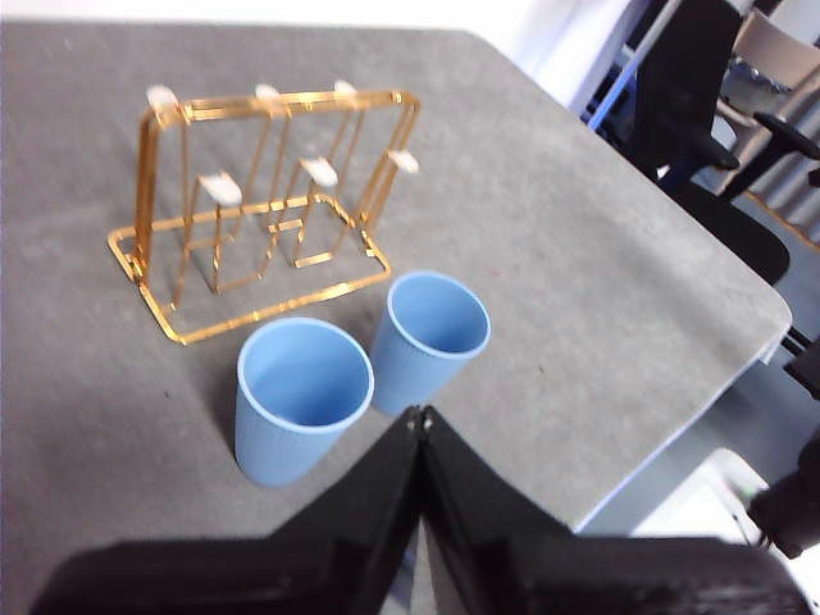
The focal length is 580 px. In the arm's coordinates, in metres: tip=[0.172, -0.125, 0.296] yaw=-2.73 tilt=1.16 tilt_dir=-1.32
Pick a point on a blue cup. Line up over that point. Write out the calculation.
Blue cup: pixel (305, 374)
Where the gripper would land: below the picture
Gap right in the picture ≈ -0.003 m
Gap up in the picture ≈ 0.181 m
Picture right, in the arm's axes = (cos(yaw), sin(yaw)) = (cos(-2.73), sin(-2.73)) = (-0.916, -0.400)
Picture up, in the arm's axes = (-sin(yaw), cos(yaw)) = (0.400, -0.916)
Move = gap right * picture right + gap up * picture up = -0.003 * (-0.916, -0.400) + 0.181 * (0.400, -0.916) = (0.075, -0.165) m
New position = tip + move = (0.172, -0.125) + (0.075, -0.165) = (0.247, -0.290) m
Length of the move = sqrt(0.075^2 + (-0.165)^2) = 0.181 m
Lined up to begin with (within 0.02 m)? 0.181 >= 0.02, so no
